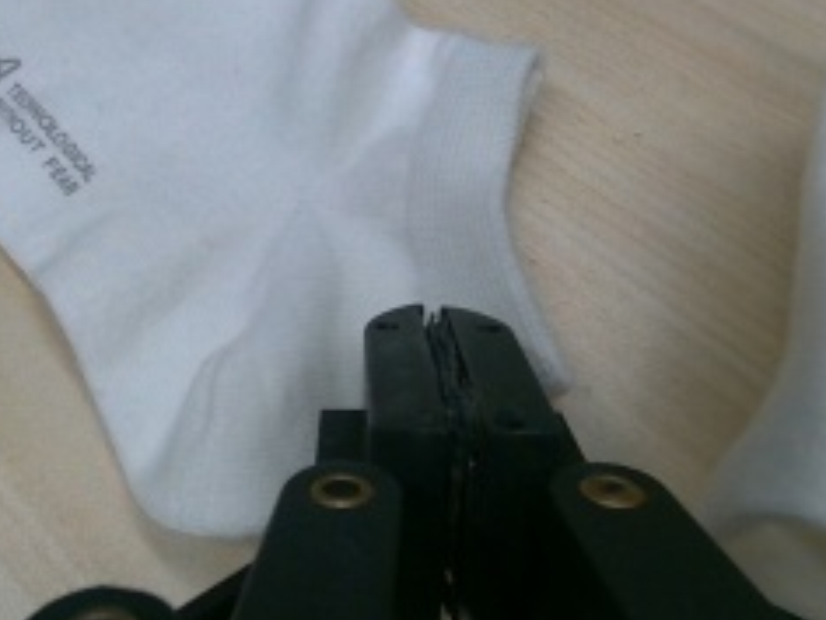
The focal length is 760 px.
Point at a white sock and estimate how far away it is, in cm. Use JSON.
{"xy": [222, 145], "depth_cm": 13.4}
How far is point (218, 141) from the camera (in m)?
0.134
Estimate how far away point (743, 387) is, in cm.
11.3
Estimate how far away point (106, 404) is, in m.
0.118
